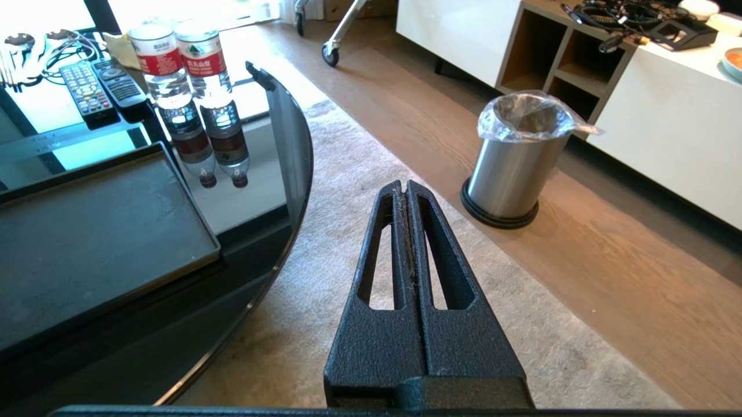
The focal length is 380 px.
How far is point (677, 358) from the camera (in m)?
0.851
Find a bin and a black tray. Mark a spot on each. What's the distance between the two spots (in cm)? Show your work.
Bin: pixel (512, 161), depth ≈ 94.2 cm
Black tray: pixel (98, 231), depth ≈ 46.5 cm
Offset in the image plane ≈ 70.9 cm
Depth offset = 94.2 − 46.5 = 47.7 cm
Distance = √(offset in the image plane² + depth offset²) = √(70.9² + 47.7²) = 85.5 cm
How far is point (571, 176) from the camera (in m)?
1.253
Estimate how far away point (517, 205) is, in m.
1.046
